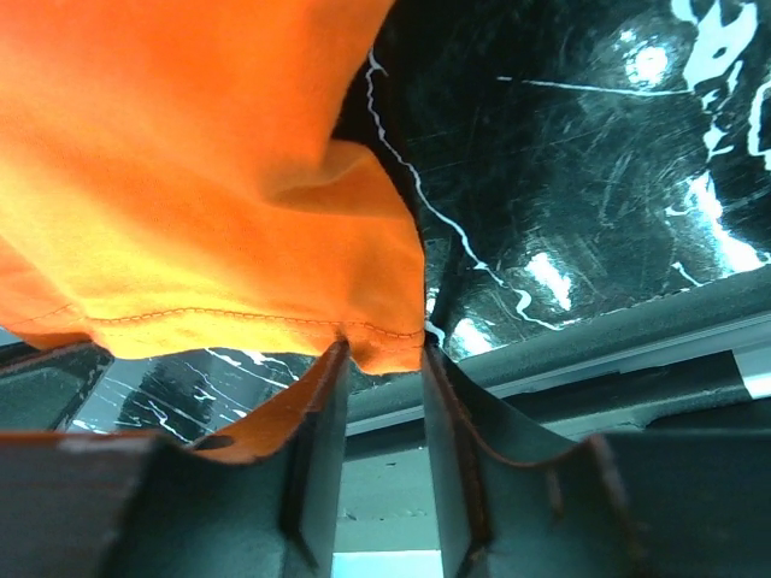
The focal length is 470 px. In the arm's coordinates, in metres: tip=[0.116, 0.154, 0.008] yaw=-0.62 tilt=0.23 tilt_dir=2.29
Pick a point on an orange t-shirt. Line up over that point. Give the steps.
Orange t-shirt: pixel (181, 181)
Going straight down, the gripper lands at: (384, 355)
Gap right in the picture ≈ -0.049 m
Gap up in the picture ≈ 0.060 m
Picture right, in the arm's axes = (cos(yaw), sin(yaw)) = (cos(-0.62), sin(-0.62)) = (0.814, -0.581)
Picture up, in the arm's axes = (-sin(yaw), cos(yaw)) = (0.581, 0.814)
Move = gap right × picture right + gap up × picture up = -0.049 × (0.814, -0.581) + 0.060 × (0.581, 0.814) = (-0.005, 0.077) m
New position = tip + move = (0.116, 0.154) + (-0.005, 0.077) = (0.111, 0.231) m
Length of the move = √((-0.005)² + 0.077²) = 0.077 m
Lined up before moving (within 0.02 m)? 0.077 ≥ 0.02, so no
